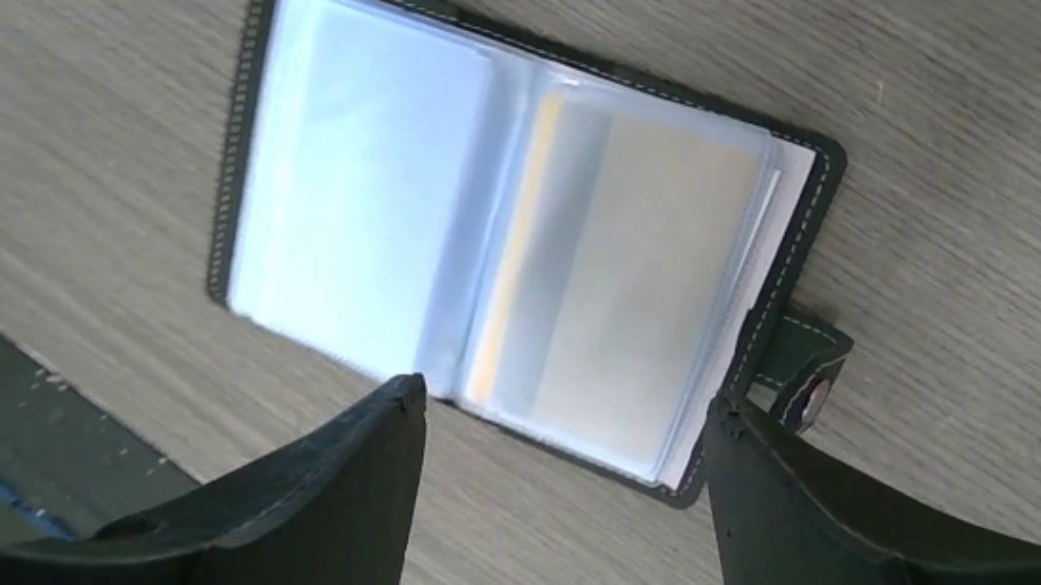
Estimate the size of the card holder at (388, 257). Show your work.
Actual size: about 16.2 cm
Opposite edges: (228, 130), (781, 331)
Size in the image = sqrt((781 - 228)^2 + (331 - 130)^2) = 588 px
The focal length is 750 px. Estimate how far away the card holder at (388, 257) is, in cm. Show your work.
Distance = focal length * actual size / size in the image = 750 * 16.2 / 588 = 20.7 cm
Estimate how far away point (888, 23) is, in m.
0.162
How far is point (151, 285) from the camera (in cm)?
23.6
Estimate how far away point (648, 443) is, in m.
0.197
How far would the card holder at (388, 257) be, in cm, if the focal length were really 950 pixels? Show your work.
Distance = focal length * actual size / size in the image = 950 * 16.2 / 588 = 26.2 cm
